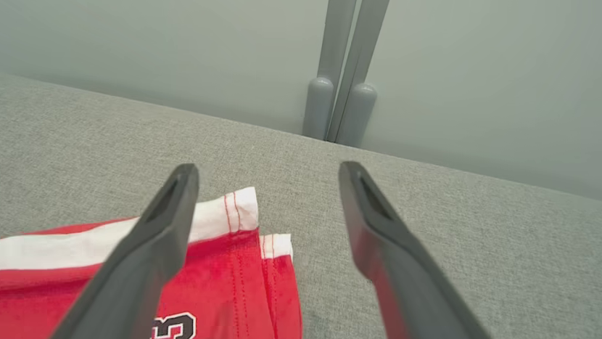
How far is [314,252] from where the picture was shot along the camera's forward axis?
0.770 ft

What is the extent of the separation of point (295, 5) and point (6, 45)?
1.903ft

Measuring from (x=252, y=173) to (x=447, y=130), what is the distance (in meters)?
0.43

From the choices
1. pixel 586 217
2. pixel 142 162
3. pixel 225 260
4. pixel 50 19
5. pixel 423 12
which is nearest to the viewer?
pixel 225 260

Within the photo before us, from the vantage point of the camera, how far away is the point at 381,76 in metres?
0.55

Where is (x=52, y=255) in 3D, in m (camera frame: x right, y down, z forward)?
(-0.137, 0.048, 0.185)

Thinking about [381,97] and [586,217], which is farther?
[381,97]

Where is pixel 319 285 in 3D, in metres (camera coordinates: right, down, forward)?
(0.010, 0.069, 0.221)

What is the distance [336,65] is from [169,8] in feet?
0.89

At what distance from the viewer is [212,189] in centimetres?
25.6

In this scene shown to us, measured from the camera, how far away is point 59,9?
53.4 centimetres

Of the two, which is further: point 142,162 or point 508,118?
point 508,118

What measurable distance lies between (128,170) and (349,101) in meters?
0.40

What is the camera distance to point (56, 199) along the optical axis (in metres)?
0.23

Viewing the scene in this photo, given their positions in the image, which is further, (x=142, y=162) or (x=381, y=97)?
(x=381, y=97)

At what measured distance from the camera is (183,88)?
0.62 m

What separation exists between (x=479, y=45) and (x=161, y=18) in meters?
0.46

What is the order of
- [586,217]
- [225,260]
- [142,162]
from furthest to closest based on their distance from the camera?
1. [586,217]
2. [142,162]
3. [225,260]

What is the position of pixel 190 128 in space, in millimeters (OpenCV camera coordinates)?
(-97, -35, 304)

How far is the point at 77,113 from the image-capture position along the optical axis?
0.30 metres

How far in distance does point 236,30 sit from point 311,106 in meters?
0.17

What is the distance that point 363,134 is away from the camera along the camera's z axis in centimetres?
64.5

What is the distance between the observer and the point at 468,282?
0.24m
